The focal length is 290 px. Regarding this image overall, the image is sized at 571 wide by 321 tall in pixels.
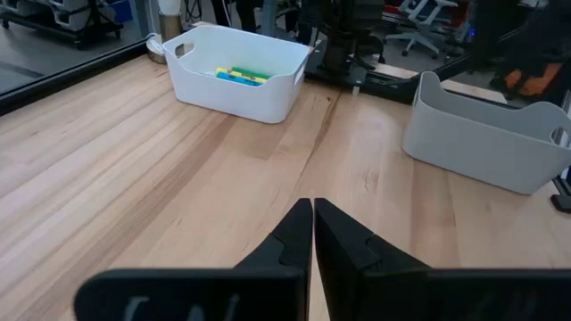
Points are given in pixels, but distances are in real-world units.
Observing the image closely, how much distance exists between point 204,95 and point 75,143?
173 millimetres

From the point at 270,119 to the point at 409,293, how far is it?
39.7 centimetres

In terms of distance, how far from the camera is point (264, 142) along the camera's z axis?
39.8 cm

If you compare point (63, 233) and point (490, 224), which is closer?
point (63, 233)

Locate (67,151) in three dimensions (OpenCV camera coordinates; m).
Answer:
(-0.260, -0.014, 0.337)

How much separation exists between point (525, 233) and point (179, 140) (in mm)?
432

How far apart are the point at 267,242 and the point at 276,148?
322mm

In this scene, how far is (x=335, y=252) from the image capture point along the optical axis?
0.075m

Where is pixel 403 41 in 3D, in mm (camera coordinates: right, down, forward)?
(1459, -1537, 3622)

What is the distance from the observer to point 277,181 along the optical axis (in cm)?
34.3

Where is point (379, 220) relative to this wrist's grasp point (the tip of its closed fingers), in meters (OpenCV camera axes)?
(0.090, 0.044, 0.207)

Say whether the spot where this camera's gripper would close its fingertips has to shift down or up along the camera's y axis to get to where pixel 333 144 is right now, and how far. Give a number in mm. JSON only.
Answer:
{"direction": "up", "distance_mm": 47}

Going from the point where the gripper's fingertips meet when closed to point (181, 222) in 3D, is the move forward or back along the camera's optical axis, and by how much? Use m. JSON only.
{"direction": "forward", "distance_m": 0.173}

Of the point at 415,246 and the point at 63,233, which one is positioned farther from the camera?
the point at 415,246

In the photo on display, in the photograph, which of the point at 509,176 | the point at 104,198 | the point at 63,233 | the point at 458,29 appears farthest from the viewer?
the point at 458,29

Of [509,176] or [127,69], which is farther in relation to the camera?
[127,69]

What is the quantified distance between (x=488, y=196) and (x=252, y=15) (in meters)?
2.292

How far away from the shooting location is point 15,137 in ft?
1.125

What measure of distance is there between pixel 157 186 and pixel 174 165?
0.120ft

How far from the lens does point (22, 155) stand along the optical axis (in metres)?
0.323

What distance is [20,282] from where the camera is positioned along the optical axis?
223 mm

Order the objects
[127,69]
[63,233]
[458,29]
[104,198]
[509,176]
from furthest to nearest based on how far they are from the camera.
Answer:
[458,29]
[127,69]
[509,176]
[104,198]
[63,233]

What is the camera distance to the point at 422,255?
0.288m

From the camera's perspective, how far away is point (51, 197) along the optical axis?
0.285m

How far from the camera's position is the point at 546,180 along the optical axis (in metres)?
0.354

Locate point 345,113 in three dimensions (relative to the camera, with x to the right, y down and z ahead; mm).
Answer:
(97, -83, 485)

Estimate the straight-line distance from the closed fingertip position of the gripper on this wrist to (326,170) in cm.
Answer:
26.1
